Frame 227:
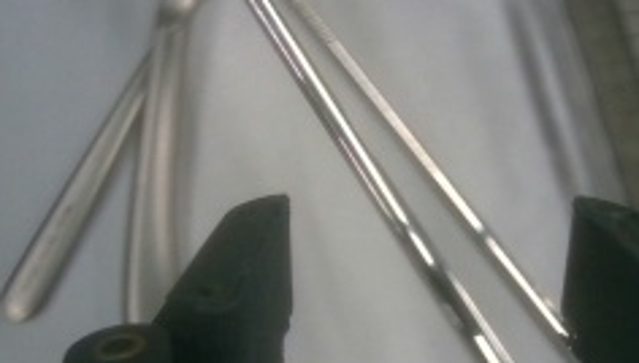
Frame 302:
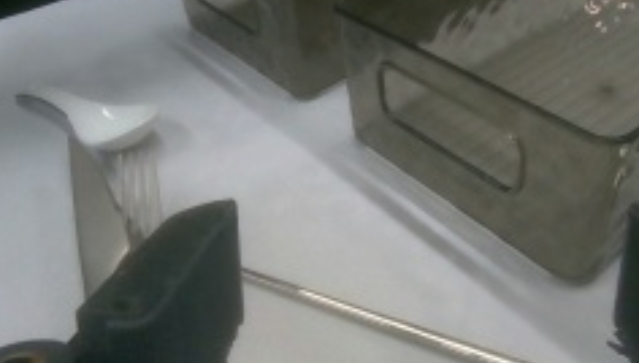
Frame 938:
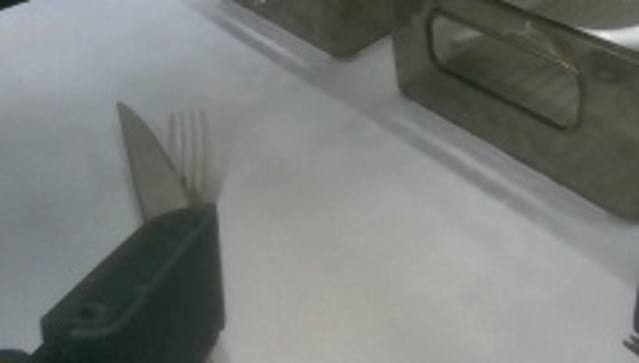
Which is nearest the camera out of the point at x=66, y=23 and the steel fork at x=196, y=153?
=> The nearer one is the steel fork at x=196, y=153.
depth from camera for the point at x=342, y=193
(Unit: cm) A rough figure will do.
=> About 28 cm from the camera.
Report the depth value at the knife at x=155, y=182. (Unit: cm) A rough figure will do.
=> It's roughly 29 cm from the lens.
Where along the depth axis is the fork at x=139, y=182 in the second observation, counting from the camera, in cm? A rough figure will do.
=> 32 cm.
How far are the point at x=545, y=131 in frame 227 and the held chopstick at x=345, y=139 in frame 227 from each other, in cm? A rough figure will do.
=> roughly 8 cm
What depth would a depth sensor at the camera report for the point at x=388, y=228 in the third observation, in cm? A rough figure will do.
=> Estimated at 25 cm.
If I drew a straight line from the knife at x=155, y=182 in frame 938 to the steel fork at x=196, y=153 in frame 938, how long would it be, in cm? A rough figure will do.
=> Around 4 cm, point to point.
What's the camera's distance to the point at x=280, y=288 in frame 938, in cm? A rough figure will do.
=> 24 cm.
